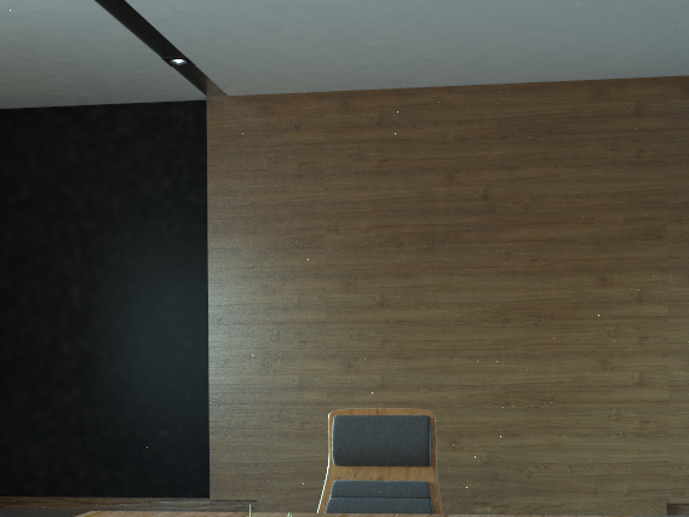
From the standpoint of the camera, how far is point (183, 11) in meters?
7.54

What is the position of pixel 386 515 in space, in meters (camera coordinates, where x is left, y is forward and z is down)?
(-0.14, 3.39, 0.82)

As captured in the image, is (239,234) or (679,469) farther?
(239,234)

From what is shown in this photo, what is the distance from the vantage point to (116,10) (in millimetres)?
7534

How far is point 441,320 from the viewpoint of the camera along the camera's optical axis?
30.5ft

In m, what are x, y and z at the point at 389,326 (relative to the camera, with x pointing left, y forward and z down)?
(-0.39, 9.37, 0.59)

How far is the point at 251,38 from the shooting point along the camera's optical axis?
26.7 ft

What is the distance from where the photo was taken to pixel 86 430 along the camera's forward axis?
9.83 meters

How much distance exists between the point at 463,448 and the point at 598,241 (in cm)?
212

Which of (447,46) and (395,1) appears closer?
(395,1)

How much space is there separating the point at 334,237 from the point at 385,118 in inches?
44.9

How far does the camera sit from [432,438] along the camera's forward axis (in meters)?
3.84

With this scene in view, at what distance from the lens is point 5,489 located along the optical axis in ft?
32.5

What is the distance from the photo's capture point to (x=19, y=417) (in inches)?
392

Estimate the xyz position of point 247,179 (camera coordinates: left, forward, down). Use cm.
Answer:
(86, 971, -69)

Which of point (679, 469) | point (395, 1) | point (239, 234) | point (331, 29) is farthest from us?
point (239, 234)

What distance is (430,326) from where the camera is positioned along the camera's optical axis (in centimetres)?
931

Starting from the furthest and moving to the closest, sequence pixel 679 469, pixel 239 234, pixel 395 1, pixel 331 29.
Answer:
pixel 239 234 > pixel 679 469 > pixel 331 29 > pixel 395 1

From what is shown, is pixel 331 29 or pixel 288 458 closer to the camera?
pixel 331 29

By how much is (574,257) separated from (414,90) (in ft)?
6.62

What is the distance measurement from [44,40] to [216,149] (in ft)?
6.64

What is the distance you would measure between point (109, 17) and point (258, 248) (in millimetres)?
2660

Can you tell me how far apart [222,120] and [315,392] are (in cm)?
258
